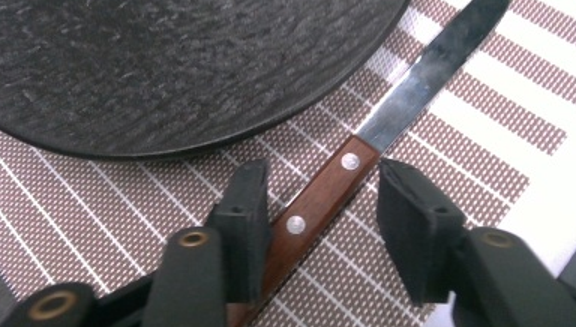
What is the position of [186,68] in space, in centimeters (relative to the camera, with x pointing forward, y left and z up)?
(12.3, 3.8, 3.6)

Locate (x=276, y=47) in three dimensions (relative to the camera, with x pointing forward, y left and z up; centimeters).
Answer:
(12.1, 0.4, 4.3)

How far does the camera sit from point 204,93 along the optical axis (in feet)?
0.380

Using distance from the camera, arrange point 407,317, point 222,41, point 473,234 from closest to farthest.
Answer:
point 473,234, point 407,317, point 222,41

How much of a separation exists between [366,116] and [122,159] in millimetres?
87

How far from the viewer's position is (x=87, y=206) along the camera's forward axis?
0.126 metres

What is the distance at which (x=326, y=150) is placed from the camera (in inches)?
4.85

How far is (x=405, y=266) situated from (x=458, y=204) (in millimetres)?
45

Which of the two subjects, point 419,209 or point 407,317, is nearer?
point 419,209

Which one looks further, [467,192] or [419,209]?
[467,192]

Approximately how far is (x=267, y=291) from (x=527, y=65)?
0.127 meters

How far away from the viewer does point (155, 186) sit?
125mm

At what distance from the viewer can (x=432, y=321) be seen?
10.4 cm

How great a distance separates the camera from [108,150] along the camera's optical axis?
0.348ft

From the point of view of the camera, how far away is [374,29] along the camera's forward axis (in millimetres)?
110

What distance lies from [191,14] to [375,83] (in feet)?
0.263

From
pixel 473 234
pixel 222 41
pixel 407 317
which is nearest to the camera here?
pixel 473 234

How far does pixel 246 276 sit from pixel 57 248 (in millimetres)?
92

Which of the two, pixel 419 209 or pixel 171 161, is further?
pixel 171 161

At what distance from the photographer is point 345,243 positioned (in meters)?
0.114

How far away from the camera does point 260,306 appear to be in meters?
0.098

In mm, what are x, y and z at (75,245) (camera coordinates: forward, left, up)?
(122, 80, -31)

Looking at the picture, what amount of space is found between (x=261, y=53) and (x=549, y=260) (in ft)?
0.400
